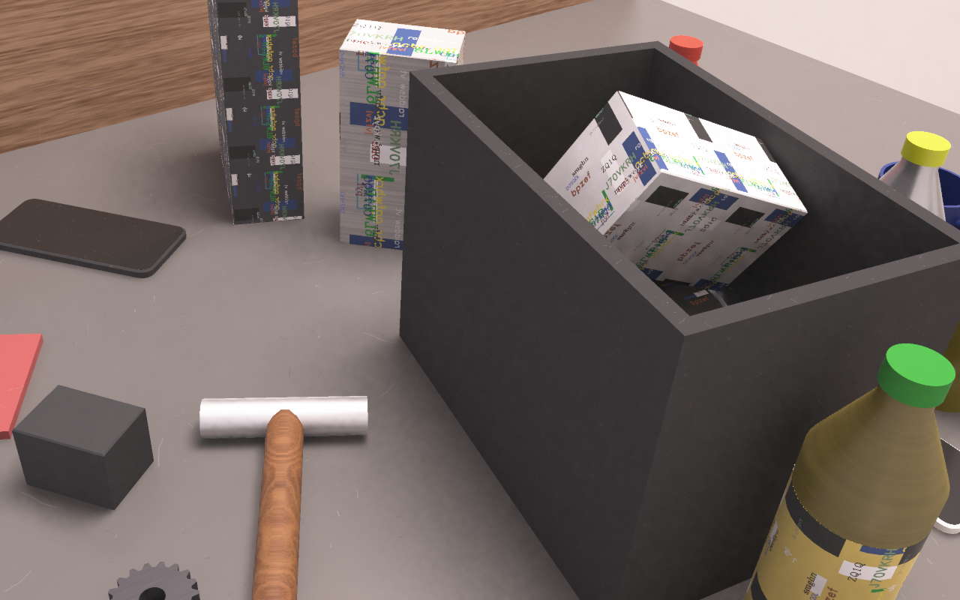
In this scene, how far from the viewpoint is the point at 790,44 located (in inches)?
118.20

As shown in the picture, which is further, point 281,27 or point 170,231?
point 170,231

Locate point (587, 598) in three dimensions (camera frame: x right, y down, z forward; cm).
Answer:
(6.3, 17.3, 56.4)

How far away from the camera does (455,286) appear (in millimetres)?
642

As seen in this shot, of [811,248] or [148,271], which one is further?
[148,271]

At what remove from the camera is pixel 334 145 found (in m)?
1.01

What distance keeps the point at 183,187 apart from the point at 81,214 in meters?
0.10

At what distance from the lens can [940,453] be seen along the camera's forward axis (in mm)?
452

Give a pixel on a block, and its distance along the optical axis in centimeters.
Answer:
(84,446), 57.6 centimeters

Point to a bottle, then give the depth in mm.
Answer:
(862, 490), 449 mm

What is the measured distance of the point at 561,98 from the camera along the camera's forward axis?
69.1 centimetres

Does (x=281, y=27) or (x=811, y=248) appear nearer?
(x=811, y=248)

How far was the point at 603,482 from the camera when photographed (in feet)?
1.70

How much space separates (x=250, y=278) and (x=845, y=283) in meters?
0.50

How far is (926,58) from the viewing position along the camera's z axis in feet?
9.56

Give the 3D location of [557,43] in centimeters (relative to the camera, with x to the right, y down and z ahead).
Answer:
(10.4, -34.3, 129.8)

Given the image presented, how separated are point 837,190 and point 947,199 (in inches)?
14.28

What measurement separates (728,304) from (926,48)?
2661 millimetres

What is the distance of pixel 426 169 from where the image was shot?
2.114 ft
